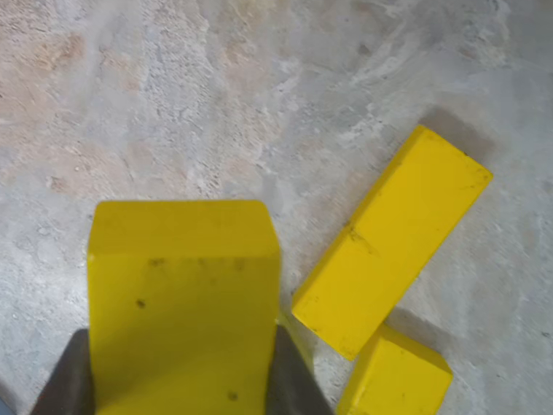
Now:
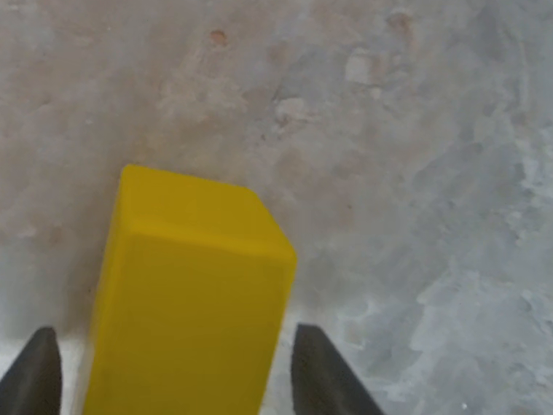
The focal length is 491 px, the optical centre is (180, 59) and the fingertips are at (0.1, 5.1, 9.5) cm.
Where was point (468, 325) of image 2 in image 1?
out of view
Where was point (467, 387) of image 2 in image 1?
[434, 23]
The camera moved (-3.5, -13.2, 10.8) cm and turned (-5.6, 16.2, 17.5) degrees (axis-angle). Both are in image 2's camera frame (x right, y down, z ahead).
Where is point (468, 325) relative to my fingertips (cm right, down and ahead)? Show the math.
Same point in image 1: out of view, so can't triangulate
Estimated depth ~ 11.6 cm
Right of the camera ~ 6.8 cm
Down from the camera ~ 5.9 cm
Offset = (right, down, depth) - fingertips = (6.8, 5.9, 11.6) - (0.1, 5.1, 9.5) = (6.7, 0.8, 2.1) cm
Is that point where the fingertips would close? no
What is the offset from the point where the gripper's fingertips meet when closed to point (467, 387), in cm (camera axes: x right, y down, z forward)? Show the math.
Same point in image 1: (434, 23)
Lens distortion: small
With the camera's turn undone = (434, 23) rotated by (5.6, -16.2, -17.5) degrees = (254, -69)
Parallax in y = -69 - 387 = -456 px
Pixels from centre = -69 - 59 = -128 px
Depth = (focal length * move down - pixels from centre * move ahead) / parallax = (491 * (-13.2) - (-128) * 10.8) / (-456) = (-6481.2 - (-1382.4)) / (-456) = -5098.8 / (-456) = 11.2 cm
Right of the camera ~ 6.6 cm
Down from the camera ~ 7.0 cm
Offset = (right, down, depth) - fingertips = (6.6, 7.0, 11.2) - (0.1, 5.1, 9.5) = (6.5, 1.9, 1.7) cm
Is that point where the fingertips would close? no
